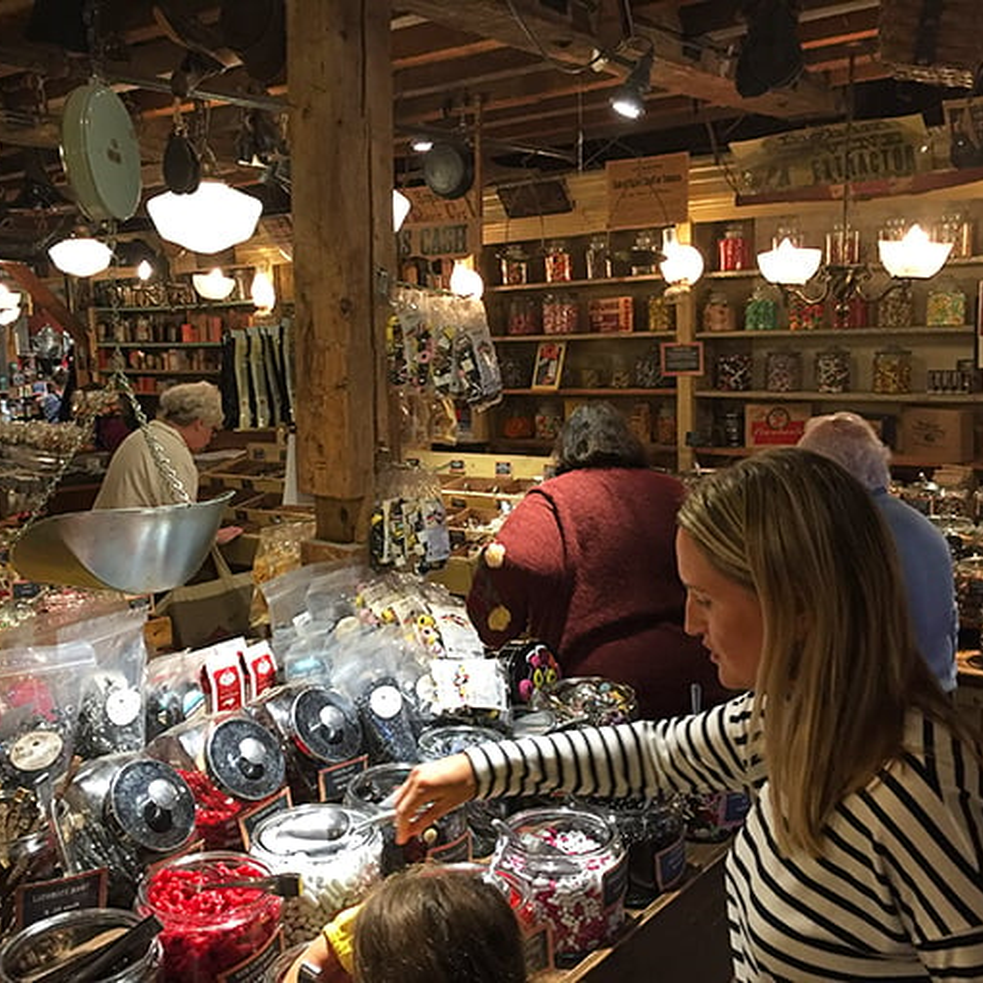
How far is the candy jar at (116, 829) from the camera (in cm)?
171.2
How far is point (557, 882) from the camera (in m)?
1.765
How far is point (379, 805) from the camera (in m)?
1.872
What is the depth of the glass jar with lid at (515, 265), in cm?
822.7
